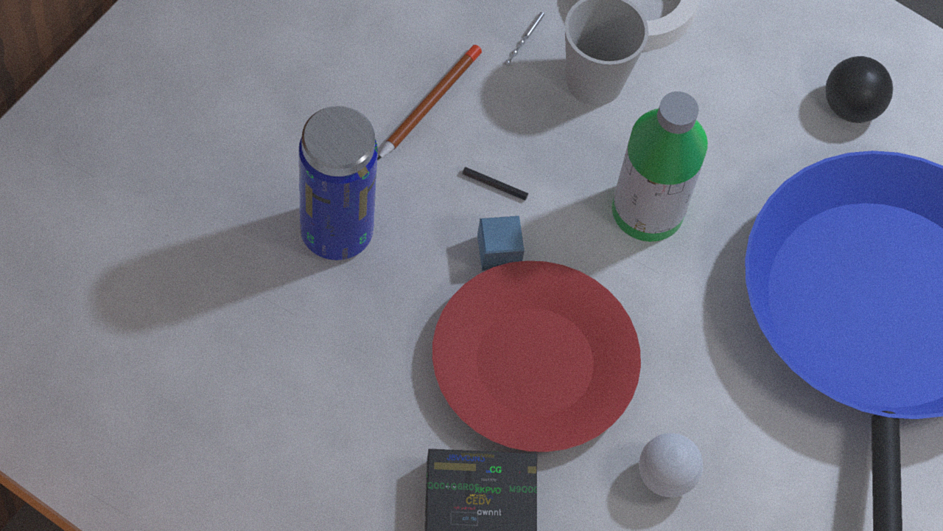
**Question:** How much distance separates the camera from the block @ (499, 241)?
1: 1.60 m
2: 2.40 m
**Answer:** 1

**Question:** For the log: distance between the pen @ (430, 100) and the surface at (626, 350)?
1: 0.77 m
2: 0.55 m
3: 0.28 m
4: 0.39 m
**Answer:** 3

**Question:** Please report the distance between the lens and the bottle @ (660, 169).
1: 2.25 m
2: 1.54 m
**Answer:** 2

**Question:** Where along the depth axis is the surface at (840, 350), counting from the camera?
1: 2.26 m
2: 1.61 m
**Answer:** 2

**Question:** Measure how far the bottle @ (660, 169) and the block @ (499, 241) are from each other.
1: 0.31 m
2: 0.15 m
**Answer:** 2

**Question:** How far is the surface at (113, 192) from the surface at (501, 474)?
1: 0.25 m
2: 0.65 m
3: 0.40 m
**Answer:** 3

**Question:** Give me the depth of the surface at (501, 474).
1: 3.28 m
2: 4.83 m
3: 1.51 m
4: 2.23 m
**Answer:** 3

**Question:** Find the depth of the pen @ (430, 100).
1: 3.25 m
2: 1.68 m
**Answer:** 2

